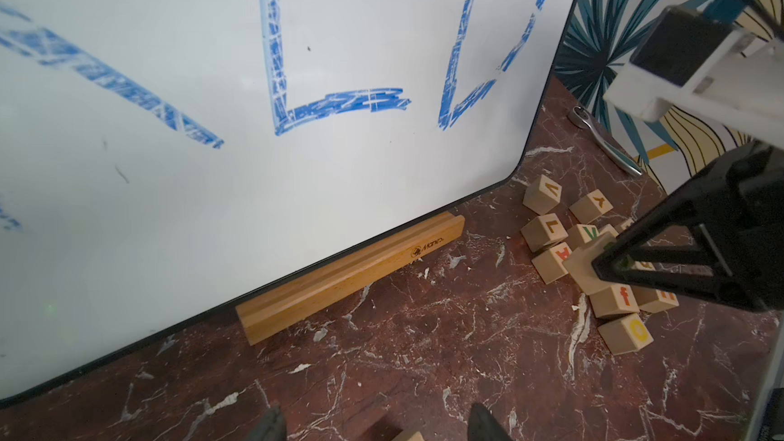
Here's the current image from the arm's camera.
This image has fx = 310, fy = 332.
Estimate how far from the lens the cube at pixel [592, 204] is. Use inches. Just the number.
15.4
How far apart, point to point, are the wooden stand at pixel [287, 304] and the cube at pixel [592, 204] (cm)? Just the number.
39.9
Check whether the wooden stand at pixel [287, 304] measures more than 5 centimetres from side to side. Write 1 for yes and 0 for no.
0
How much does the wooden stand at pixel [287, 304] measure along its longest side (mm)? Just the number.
188
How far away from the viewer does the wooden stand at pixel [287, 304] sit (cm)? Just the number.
19.1
